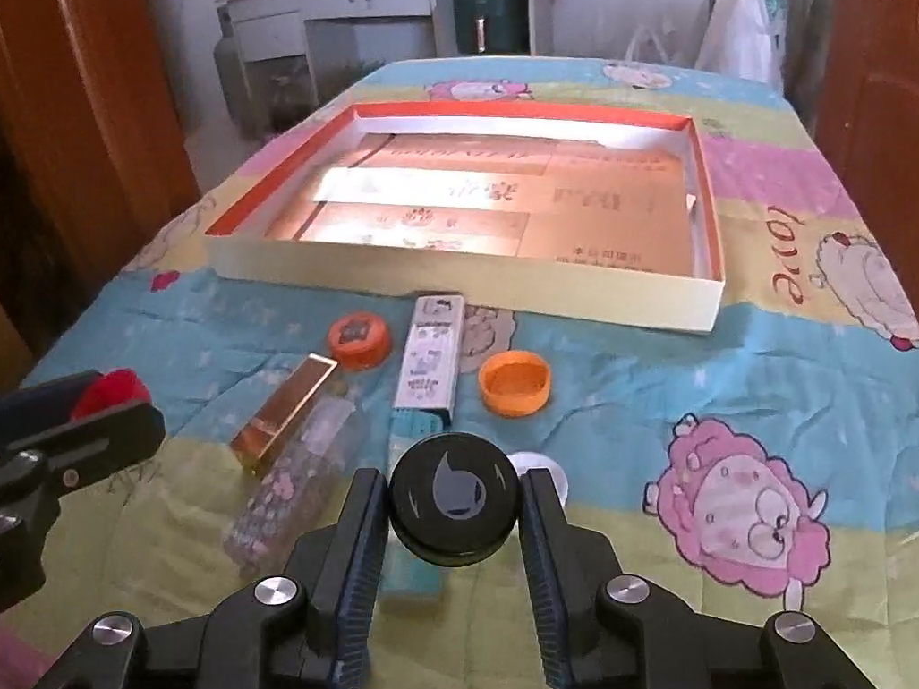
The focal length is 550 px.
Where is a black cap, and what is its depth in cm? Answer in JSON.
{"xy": [455, 489], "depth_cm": 11.6}
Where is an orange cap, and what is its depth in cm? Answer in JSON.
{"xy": [514, 380], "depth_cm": 23.9}
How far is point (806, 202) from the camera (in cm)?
35.0
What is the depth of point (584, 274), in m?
0.25
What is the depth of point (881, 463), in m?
0.19
